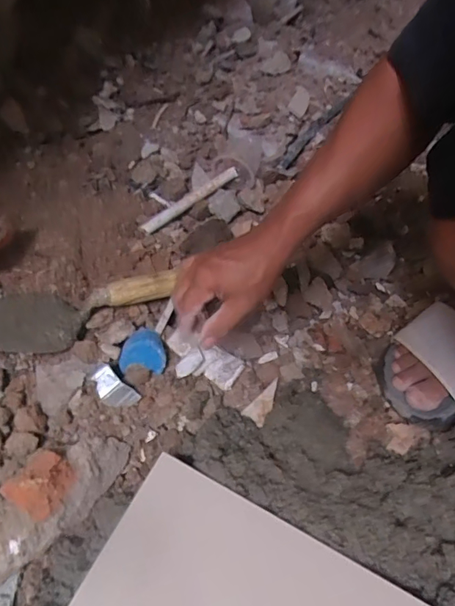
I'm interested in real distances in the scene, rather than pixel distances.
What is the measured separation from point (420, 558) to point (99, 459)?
0.319 m

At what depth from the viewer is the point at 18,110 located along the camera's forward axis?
0.722 m

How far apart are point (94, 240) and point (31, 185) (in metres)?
0.136

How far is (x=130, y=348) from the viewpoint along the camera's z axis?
1.698ft

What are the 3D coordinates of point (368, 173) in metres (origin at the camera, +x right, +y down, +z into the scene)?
(0.128, -0.118, 0.410)

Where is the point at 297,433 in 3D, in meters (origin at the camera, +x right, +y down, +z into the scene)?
(0.069, 0.130, 0.446)

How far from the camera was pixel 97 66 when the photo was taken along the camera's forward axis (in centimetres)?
81.5

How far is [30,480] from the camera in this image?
1.300ft

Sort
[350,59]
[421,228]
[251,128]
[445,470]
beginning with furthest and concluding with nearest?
1. [350,59]
2. [251,128]
3. [421,228]
4. [445,470]

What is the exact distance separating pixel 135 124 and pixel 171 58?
7.27 inches

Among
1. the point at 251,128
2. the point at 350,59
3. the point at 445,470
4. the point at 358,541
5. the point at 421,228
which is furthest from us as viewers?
the point at 350,59

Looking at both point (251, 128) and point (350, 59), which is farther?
point (350, 59)

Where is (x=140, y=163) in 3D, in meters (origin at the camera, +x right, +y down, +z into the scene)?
(-0.139, -0.223, 0.723)

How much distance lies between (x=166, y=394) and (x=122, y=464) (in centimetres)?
8.9

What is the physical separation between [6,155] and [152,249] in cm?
27.2

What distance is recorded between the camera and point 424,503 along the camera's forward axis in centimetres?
42.1

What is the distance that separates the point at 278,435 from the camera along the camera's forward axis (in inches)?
18.02

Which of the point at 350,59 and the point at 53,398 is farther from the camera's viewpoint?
the point at 350,59

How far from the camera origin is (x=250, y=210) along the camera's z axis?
706 millimetres

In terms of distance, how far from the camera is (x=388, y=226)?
0.679 meters

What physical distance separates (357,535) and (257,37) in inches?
36.24

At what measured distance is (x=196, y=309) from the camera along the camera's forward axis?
42.6cm

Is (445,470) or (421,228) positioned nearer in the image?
(445,470)
